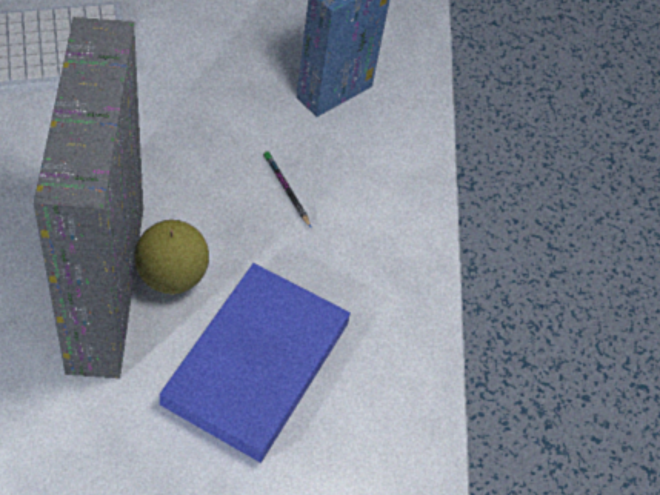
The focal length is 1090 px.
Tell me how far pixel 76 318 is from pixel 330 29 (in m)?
0.42

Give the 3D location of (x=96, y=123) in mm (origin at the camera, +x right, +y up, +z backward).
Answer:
(-190, 101, -871)

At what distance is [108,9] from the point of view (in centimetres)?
131.7

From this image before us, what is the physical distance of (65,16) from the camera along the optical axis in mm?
1304

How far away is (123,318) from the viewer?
3.422 ft

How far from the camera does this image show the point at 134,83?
98.4 cm

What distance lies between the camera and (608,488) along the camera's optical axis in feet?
5.62

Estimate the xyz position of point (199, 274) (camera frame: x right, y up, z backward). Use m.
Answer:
(-0.131, -0.027, -1.082)

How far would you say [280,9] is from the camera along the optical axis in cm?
137.1

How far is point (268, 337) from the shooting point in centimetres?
106.9

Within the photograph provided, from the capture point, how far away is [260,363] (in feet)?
3.45

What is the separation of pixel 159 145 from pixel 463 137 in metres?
0.97

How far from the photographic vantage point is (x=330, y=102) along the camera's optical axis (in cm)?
126.7

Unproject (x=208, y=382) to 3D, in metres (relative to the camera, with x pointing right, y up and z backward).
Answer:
(-0.116, -0.128, -1.034)
